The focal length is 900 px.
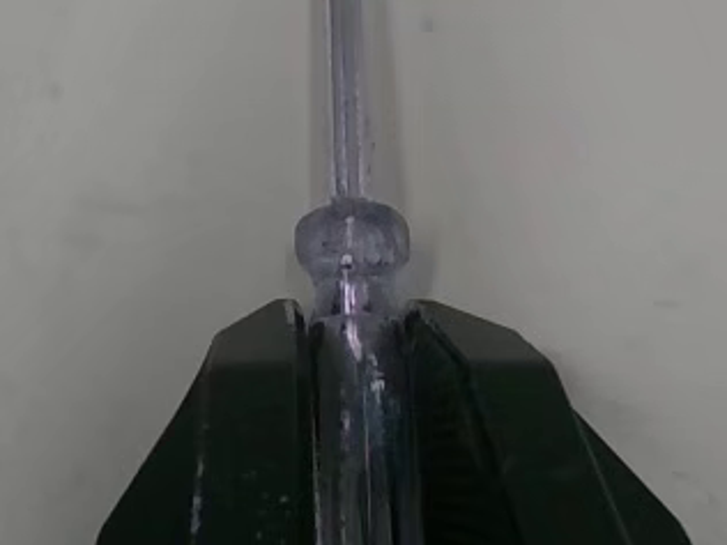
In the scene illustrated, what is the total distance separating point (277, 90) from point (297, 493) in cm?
5.7

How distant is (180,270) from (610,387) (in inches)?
1.91

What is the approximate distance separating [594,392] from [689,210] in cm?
2.3

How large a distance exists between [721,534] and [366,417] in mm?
37

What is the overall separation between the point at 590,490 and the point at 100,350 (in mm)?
56

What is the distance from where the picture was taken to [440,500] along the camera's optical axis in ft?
0.270

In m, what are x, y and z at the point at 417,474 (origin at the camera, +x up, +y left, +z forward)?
(-0.020, -0.005, 0.090)

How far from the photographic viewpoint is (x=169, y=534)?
6.4 cm

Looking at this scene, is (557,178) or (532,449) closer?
(532,449)

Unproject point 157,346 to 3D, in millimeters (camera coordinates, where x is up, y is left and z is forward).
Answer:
(-8, 23, 99)

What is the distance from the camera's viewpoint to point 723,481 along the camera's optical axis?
9.4 cm

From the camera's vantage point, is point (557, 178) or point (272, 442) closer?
point (272, 442)

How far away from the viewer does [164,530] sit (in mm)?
64

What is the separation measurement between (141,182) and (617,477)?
0.205 feet

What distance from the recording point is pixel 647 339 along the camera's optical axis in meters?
0.099

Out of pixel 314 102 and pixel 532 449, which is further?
pixel 314 102

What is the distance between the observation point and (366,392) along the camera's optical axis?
9.2cm

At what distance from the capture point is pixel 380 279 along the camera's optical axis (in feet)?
0.320

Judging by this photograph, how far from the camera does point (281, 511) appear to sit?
0.065 metres

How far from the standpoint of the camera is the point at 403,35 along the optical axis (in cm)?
11.0

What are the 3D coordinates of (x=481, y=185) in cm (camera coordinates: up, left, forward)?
(1.0, -1.3, 10.4)
